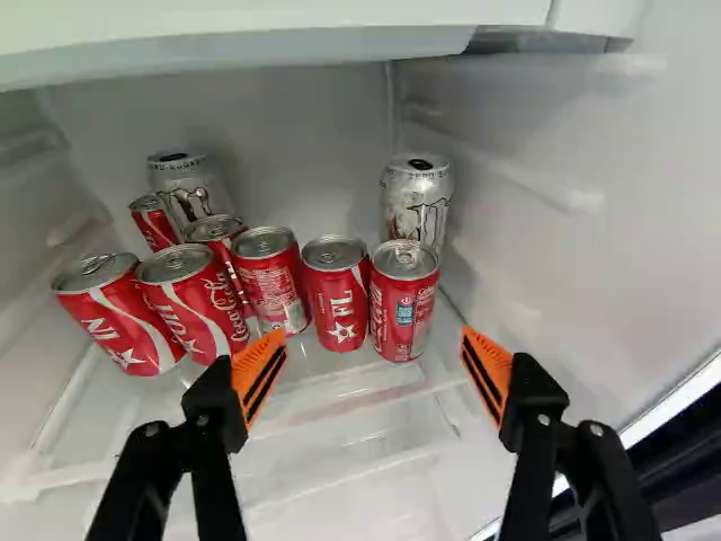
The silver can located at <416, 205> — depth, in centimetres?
Close to 22.5 centimetres.
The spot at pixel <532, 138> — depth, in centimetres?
Close to 16.8 centimetres.
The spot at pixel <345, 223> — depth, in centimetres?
Close to 42.1 centimetres.
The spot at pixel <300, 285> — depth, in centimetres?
Close to 25.3 centimetres.
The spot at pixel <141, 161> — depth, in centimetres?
Close to 30.8 centimetres.
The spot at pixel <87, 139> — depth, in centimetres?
Close to 28.2 centimetres.
